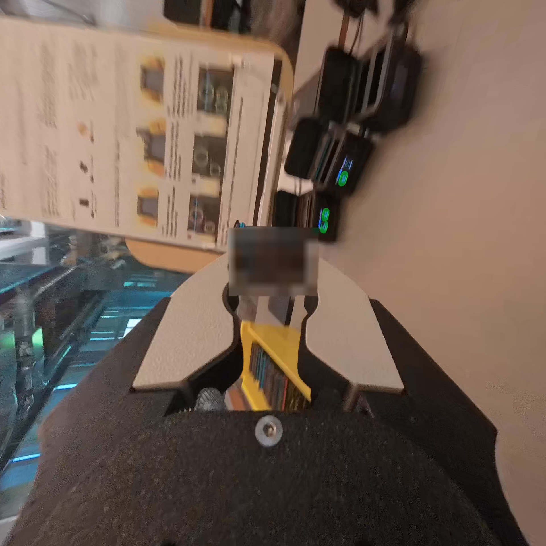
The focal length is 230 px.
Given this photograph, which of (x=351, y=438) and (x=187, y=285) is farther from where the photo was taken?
(x=187, y=285)

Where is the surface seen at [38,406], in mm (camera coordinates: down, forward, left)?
(2166, 3716, 3799)

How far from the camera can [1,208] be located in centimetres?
37.9

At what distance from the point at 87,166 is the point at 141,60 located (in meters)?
0.174

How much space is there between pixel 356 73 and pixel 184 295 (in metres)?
0.328

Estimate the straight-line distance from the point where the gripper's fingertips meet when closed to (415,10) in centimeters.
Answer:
35.0

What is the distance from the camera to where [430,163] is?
0.234m

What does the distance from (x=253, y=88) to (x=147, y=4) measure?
4.806 metres

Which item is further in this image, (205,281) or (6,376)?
(6,376)

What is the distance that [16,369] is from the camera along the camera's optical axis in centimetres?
335.3

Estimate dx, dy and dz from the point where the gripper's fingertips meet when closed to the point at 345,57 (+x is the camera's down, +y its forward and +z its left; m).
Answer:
(-0.237, 0.117, -0.083)

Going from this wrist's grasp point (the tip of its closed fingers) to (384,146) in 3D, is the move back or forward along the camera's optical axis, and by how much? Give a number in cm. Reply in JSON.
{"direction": "forward", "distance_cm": 14.2}

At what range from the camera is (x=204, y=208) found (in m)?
0.365

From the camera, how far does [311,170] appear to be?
334 millimetres

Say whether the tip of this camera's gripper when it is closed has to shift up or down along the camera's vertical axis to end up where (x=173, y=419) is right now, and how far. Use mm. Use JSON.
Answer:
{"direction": "down", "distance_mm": 42}

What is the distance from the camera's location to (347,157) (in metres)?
0.295

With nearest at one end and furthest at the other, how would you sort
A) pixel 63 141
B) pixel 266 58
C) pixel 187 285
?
pixel 187 285 → pixel 266 58 → pixel 63 141

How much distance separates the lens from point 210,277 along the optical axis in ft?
0.340

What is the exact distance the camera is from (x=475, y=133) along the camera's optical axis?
200 millimetres

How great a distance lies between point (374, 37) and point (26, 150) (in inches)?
21.40

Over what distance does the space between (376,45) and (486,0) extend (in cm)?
8.8

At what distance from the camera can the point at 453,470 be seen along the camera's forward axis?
0.155 ft

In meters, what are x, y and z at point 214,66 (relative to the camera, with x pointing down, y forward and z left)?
(-0.292, 0.324, 0.083)

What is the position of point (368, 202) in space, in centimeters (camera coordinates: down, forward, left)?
(-9.4, 30.5, -12.7)

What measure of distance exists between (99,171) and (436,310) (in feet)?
1.613

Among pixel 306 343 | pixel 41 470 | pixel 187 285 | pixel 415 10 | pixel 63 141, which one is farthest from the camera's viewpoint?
pixel 63 141

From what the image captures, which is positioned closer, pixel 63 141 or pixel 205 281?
pixel 205 281
